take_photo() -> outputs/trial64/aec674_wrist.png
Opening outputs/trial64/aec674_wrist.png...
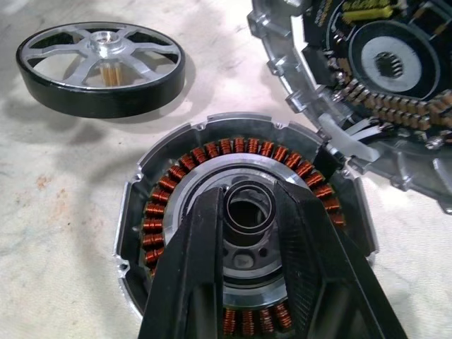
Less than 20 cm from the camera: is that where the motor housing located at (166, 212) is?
yep
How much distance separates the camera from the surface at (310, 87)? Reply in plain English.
9.8 cm, roughly.
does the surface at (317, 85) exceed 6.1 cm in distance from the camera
yep
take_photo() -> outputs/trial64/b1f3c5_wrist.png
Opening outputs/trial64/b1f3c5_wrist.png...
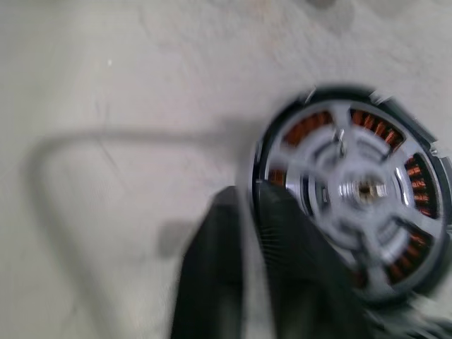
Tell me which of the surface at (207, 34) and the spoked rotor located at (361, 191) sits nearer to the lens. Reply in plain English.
The spoked rotor located at (361, 191) is nearer the lens.
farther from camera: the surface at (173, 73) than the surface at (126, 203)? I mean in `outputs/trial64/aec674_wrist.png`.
yep
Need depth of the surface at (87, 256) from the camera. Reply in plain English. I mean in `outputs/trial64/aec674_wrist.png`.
It's roughly 11.7 cm from the lens.
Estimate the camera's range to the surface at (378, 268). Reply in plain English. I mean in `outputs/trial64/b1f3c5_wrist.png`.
About 11.0 cm.
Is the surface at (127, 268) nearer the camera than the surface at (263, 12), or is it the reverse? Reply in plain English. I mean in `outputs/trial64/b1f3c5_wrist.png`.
The surface at (127, 268), it seems.
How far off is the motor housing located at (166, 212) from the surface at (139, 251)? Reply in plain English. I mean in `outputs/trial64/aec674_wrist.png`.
They're about 1.7 cm apart.
